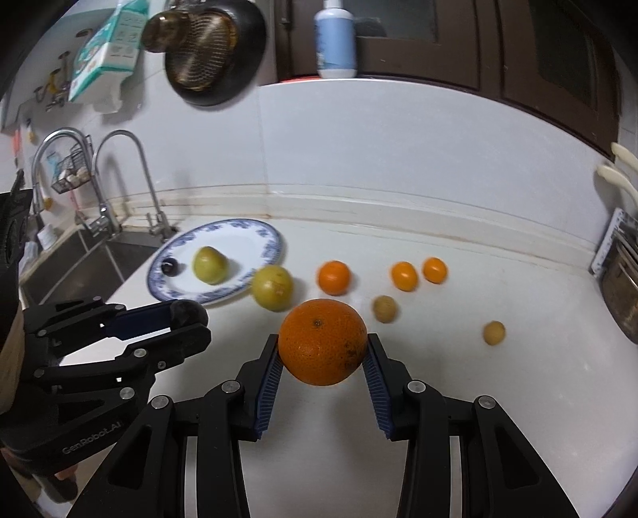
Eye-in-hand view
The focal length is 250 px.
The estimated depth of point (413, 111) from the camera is 11.0 inches.
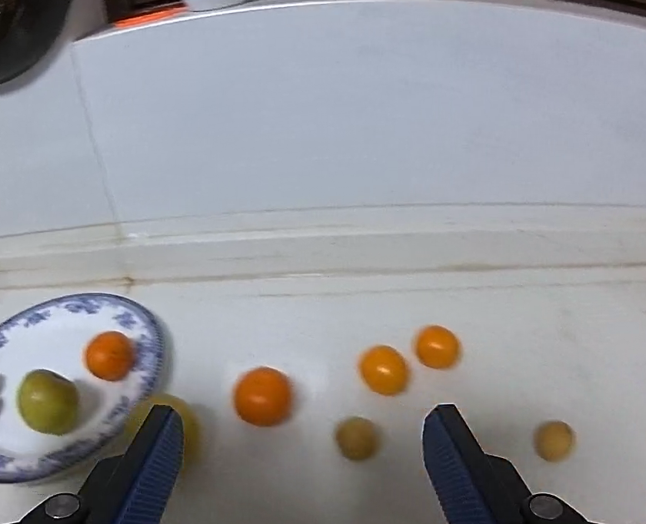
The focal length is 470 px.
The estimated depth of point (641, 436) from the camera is 10.4 inches.
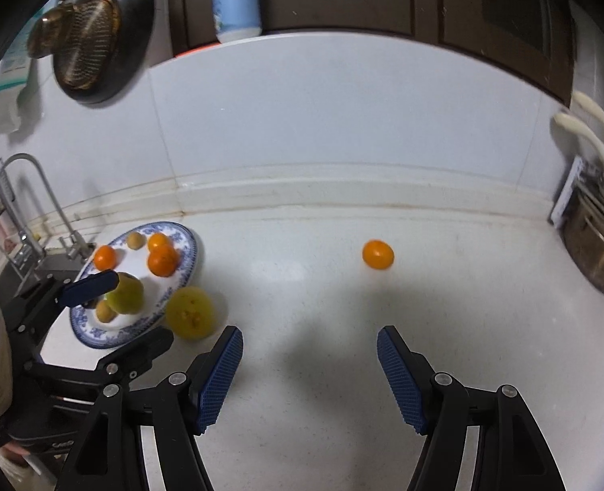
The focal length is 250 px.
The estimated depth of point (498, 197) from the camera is 12.4 inches.
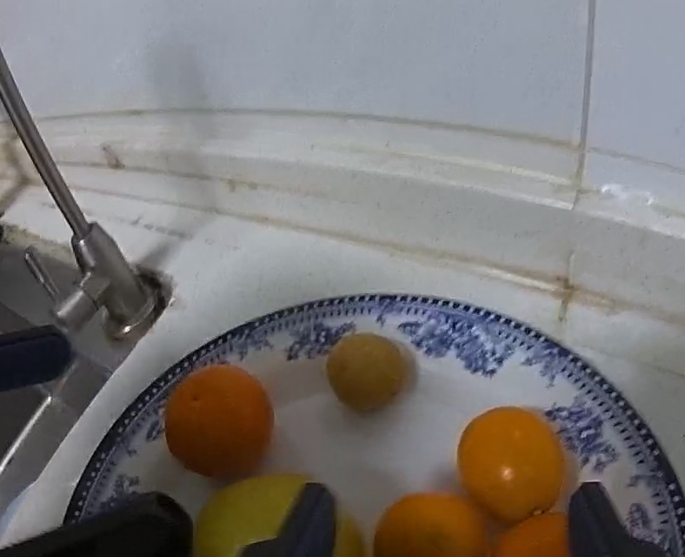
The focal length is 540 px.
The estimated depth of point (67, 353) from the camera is 6.2 inches.
